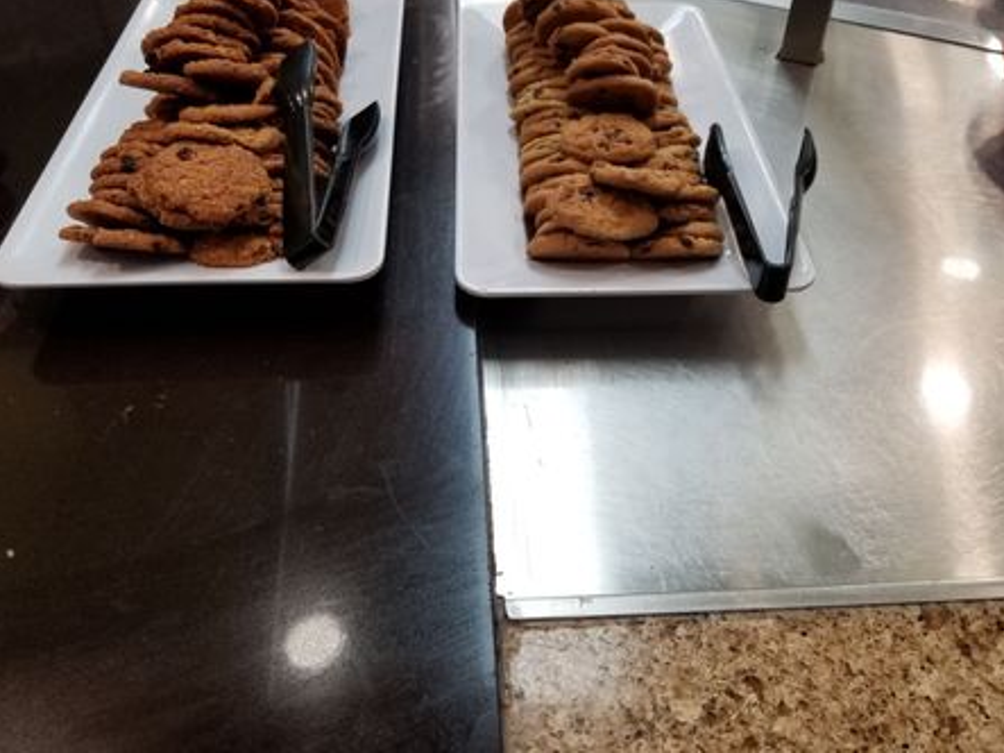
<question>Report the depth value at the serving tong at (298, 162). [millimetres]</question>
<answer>824 mm</answer>
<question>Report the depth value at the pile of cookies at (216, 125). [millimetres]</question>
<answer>865 mm</answer>
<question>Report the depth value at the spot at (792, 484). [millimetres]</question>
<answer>728 mm</answer>
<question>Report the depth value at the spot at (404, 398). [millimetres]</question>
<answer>772 mm</answer>
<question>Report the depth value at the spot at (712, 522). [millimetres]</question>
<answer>710 mm</answer>
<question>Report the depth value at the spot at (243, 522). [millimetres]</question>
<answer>704 mm</answer>
